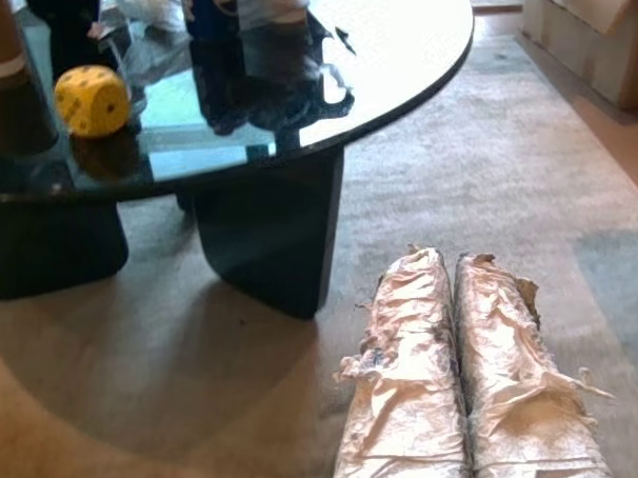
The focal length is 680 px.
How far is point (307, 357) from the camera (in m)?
1.04
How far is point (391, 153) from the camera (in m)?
1.47
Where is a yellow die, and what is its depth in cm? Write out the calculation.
Pixel: (91, 88)
Endpoints: (56, 101), (128, 101)
Span in pixels = 128 - 56 = 72 px
True span ≈ 6.4 cm
Distance = focal length · true span / span in pixels = 680 · 6.4 / 72 = 60.4 cm
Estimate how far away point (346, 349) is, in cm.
105.9
